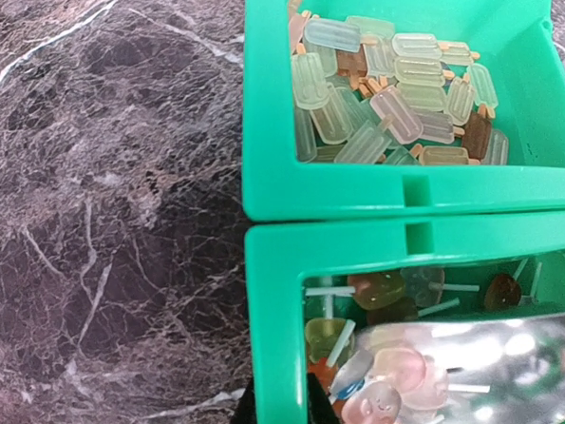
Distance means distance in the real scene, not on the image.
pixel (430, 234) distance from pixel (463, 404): 8.2 centimeters
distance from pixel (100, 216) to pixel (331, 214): 12.3 centimeters
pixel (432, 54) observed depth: 14.8 centimeters
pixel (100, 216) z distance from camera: 13.9 centimeters
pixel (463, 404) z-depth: 9.4 centimeters
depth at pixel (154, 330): 13.3 centimeters
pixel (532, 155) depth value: 14.3 centimeters
